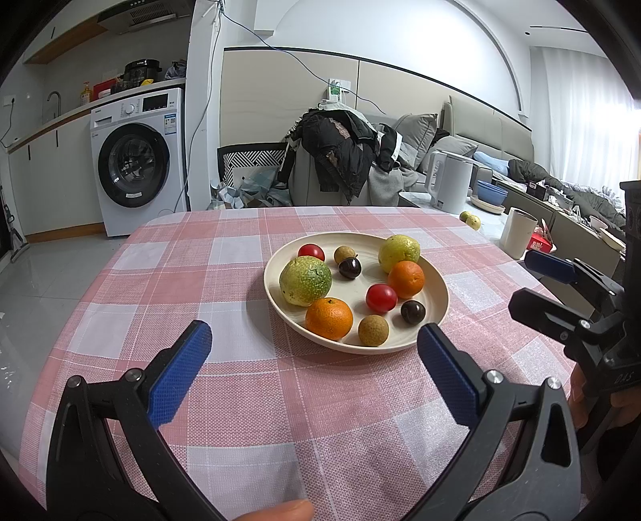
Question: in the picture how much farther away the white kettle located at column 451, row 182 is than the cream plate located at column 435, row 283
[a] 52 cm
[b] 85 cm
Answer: [a] 52 cm

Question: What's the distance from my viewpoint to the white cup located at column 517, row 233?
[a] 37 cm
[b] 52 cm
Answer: [b] 52 cm

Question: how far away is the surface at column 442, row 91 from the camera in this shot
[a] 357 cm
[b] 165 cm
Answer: [b] 165 cm

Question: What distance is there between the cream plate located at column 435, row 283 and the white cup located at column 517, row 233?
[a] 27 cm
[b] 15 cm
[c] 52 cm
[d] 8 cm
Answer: [c] 52 cm

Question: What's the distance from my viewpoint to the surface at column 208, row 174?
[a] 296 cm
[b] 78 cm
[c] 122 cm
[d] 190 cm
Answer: [c] 122 cm

